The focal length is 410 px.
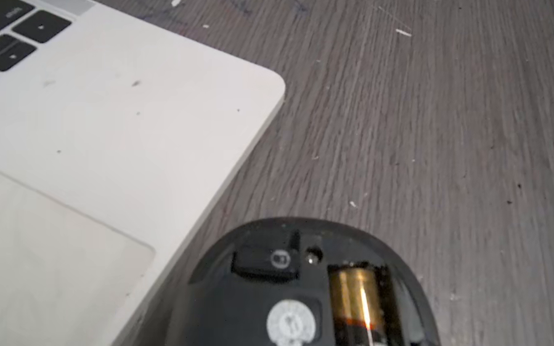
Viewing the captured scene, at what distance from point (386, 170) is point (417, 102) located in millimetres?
45

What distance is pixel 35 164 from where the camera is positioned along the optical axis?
0.138 meters

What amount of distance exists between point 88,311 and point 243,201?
0.185ft

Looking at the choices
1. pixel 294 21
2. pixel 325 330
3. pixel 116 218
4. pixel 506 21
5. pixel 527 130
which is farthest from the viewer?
pixel 506 21

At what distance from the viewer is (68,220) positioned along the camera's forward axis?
12.6 centimetres

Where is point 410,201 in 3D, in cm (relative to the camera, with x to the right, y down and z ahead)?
(4.9, 1.0, 15.0)

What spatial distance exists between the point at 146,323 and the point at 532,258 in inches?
5.10

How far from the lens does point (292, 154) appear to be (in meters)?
0.158

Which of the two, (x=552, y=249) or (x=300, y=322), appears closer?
(x=300, y=322)

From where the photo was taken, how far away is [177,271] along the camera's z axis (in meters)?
0.122

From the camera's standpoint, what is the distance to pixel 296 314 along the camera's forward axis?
83 mm

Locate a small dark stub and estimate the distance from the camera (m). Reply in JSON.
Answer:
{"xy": [267, 259], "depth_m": 0.091}

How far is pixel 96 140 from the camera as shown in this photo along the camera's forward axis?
5.76 inches

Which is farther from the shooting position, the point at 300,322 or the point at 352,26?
the point at 352,26

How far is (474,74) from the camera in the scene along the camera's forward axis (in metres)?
0.205

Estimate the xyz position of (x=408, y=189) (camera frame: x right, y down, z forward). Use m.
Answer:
(0.050, 0.006, 0.154)

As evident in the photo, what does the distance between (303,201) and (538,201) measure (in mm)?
94

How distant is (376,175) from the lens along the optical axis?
156 millimetres
